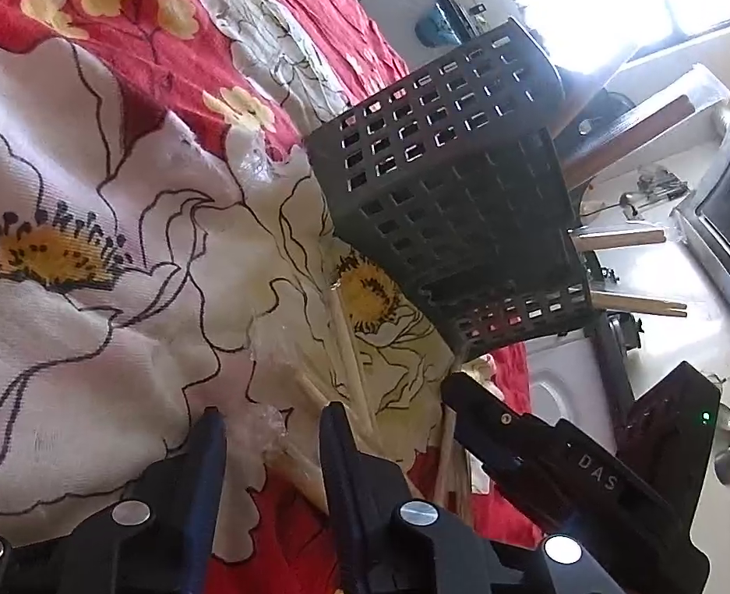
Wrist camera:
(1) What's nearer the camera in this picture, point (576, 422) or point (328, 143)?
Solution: Point (328, 143)
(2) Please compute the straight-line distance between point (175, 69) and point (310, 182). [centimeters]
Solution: 6.5cm
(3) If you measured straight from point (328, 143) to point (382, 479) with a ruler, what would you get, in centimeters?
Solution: 17.0cm
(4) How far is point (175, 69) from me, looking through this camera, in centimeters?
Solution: 14.8cm
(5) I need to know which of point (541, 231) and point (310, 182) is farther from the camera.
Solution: Point (541, 231)
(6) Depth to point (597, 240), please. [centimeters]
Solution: 30.6cm
